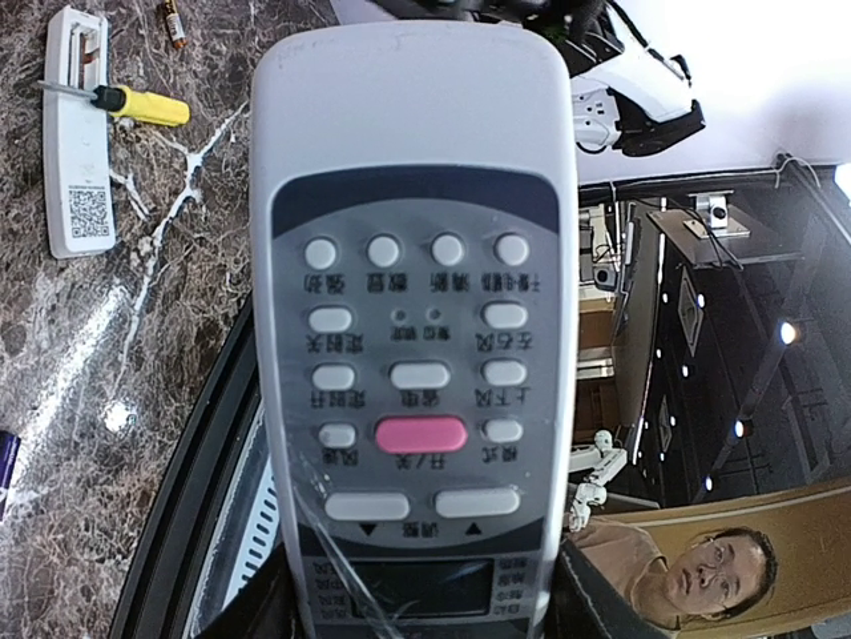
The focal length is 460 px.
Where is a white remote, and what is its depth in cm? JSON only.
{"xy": [415, 218], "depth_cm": 6.8}
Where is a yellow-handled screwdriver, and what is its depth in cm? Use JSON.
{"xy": [120, 100], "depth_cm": 20.0}
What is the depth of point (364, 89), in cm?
6.4
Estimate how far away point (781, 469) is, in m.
3.020
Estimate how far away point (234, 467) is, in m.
0.310
